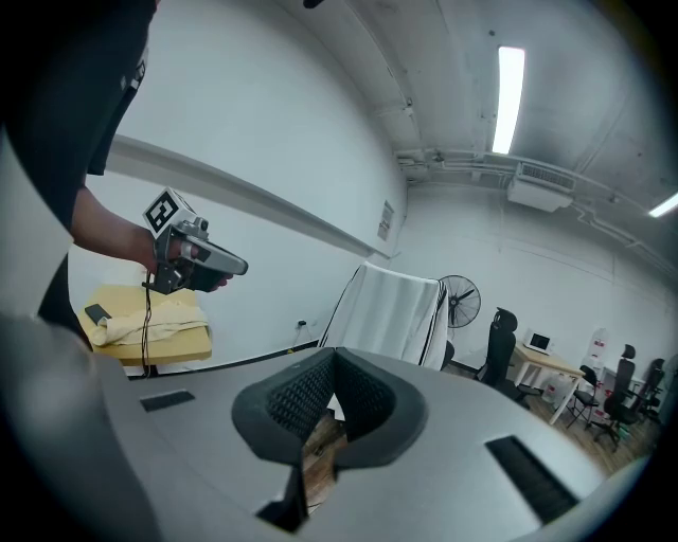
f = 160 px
measured distance the white garment @ (x=398, y=315) to the surface at (x=381, y=146): 240 cm
distance camera to the white garment @ (x=398, y=315): 45 cm
depth to the surface at (x=364, y=249): 242 cm
farther item, the surface at (x=346, y=258) vs the surface at (x=409, y=248): the surface at (x=409, y=248)
the surface at (x=228, y=348) vs the surface at (x=381, y=146) closest: the surface at (x=228, y=348)
lens-to-surface at (x=366, y=124) distance: 152 cm
